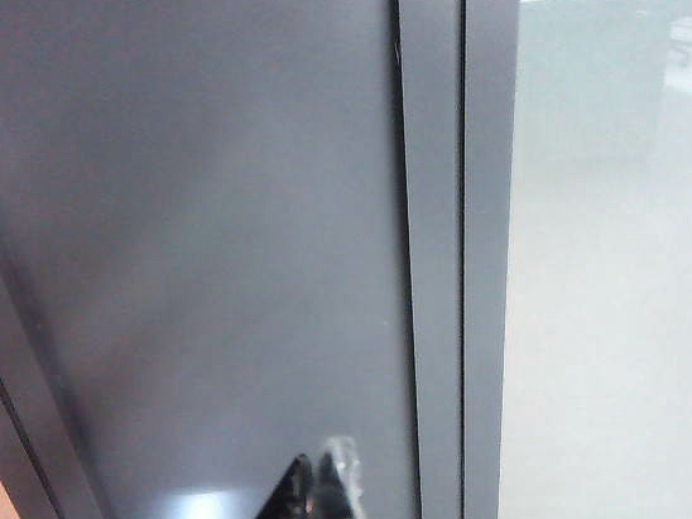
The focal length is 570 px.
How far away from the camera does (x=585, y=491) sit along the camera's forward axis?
0.49 m

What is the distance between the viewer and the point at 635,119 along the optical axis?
1.077ft

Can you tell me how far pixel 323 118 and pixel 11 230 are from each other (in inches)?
6.68

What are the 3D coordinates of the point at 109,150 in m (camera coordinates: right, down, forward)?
(-0.116, -0.054, 0.287)

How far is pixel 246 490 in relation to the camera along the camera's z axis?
0.41m

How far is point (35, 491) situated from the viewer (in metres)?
0.37

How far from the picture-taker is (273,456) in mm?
396

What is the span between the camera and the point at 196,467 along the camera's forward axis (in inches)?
15.59

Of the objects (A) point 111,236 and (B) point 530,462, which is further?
(B) point 530,462

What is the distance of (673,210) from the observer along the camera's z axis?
0.36m

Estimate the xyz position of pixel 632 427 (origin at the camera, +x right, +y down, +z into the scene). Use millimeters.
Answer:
(227, 134, 454)

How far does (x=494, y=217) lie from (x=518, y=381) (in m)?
0.16

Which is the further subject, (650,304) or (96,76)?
(650,304)

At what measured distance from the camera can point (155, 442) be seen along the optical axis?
1.256 feet

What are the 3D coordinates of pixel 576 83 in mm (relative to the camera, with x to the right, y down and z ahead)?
(129, -98, 314)

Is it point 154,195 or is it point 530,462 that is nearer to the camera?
point 154,195

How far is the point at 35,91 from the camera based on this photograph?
0.27m

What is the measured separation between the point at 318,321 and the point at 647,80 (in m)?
0.23

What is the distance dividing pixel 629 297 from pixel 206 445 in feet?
0.99

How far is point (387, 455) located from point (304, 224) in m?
0.18

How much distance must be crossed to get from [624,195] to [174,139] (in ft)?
0.88
